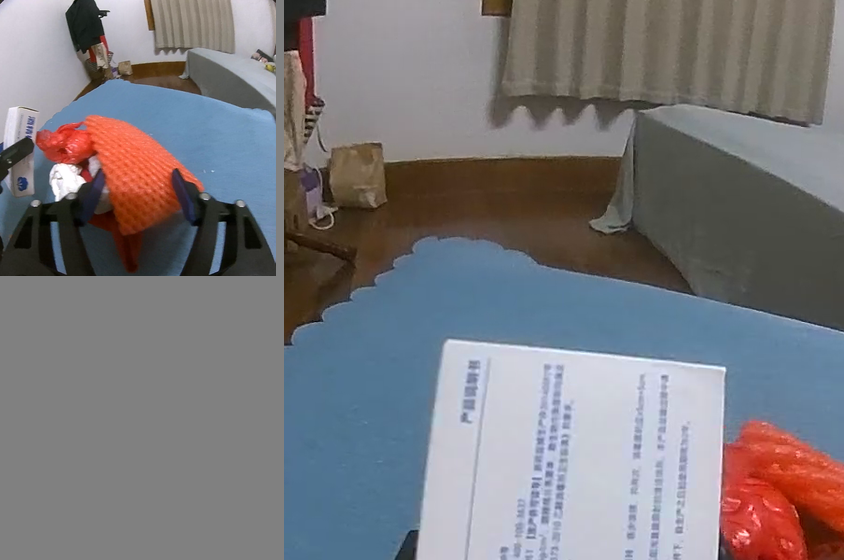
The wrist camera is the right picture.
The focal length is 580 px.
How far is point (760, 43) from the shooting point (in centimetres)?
238.7

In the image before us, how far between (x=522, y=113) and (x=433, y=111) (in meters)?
0.372

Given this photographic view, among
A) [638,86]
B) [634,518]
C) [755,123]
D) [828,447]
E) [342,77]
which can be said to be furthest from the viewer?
[638,86]

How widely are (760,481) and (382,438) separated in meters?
0.186

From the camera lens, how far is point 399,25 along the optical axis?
2070mm

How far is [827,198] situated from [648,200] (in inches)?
34.15

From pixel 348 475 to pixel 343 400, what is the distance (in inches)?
2.48

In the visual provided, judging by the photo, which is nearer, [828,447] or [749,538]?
[749,538]

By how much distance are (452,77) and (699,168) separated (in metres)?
1.146

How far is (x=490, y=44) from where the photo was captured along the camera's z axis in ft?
7.215

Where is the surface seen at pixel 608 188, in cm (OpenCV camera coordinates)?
(19.4, -41.0, 251.0)

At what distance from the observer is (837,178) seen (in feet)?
4.039

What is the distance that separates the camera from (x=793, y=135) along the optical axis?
1.739 m

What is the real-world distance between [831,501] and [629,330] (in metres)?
0.228

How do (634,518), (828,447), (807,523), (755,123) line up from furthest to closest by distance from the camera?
1. (755,123)
2. (828,447)
3. (807,523)
4. (634,518)

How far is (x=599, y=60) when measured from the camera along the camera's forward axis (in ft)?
7.457

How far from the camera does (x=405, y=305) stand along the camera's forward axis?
40.7cm

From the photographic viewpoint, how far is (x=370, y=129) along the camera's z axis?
2.223 metres

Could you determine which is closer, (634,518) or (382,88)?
(634,518)

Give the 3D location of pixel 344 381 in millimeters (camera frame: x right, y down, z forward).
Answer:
(-128, 56, 312)

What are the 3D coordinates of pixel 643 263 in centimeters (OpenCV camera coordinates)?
(25.3, -5.9, 184.0)

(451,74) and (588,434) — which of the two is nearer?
(588,434)

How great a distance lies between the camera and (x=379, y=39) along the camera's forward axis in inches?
81.80
